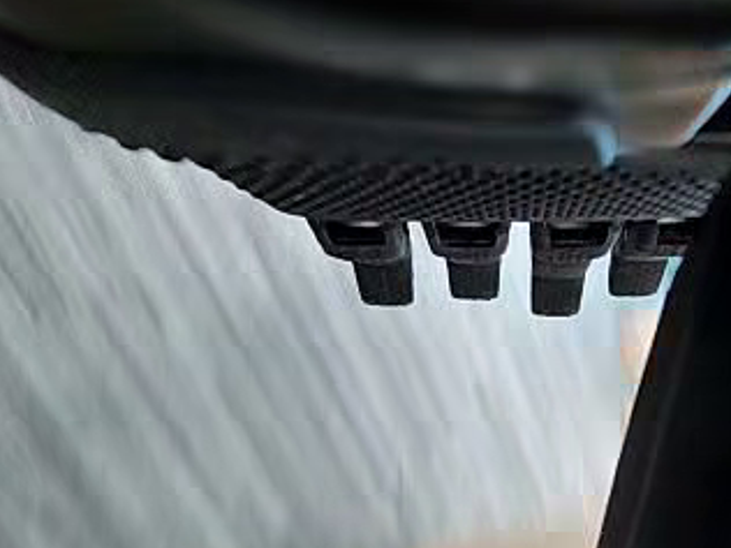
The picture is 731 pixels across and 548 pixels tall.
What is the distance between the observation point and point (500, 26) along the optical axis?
49mm

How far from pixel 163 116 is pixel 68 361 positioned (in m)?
0.90

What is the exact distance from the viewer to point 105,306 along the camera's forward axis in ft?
3.17

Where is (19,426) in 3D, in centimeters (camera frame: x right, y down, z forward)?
(-36.5, 16.9, 81.9)

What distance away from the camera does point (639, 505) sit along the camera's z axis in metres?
0.06

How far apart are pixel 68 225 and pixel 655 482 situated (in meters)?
1.00

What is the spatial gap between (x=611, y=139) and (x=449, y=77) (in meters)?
0.01

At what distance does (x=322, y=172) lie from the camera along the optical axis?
75 millimetres

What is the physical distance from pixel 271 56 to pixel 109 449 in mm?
913

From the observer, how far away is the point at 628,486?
58 millimetres

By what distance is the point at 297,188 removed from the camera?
83 millimetres

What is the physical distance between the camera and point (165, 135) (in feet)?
0.22

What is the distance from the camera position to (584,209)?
0.251 ft

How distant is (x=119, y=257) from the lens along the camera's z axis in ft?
3.33

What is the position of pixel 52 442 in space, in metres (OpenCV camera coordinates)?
(-0.344, 0.193, 0.839)

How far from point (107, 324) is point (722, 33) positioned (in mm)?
976

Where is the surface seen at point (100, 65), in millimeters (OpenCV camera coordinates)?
(-19, -14, 60)
